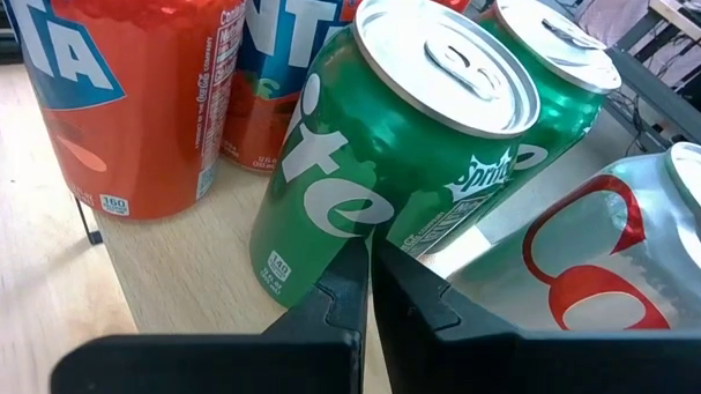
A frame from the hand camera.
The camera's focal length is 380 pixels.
what is distance of the silver can at (x=620, y=254) to the camera
Report lengths in millimeters. No need to be exact. -> approx. 111 mm
From this vantage point, how far off is the spot at (x=211, y=53) (millimeters)? No need to be exact. -> approx. 109 mm
Figure out whether the spot at (x=371, y=327) or the spot at (x=21, y=364) is nearer the camera. -> the spot at (x=371, y=327)
Relative to the camera, is the spot at (x=149, y=223) nearer than the spot at (x=572, y=142)? -> no
What's the depth of the spot at (x=80, y=34) in this frame (millimeters)? No need to be exact. -> approx. 89 mm
If I drew a straight line from the silver can at (x=620, y=254) to the spot at (x=371, y=327), how long would it be (millimeters)? No need to be exact. -> approx. 106 mm
I'd like the distance from the camera to the spot at (x=274, y=223). Report lengths in millimeters. No need to be exact. -> approx. 136 mm
Calculate the distance from the spot at (x=149, y=223) to the spot at (x=211, y=53). Report lengths in millimeters. No need to be exact. -> approx. 92 mm
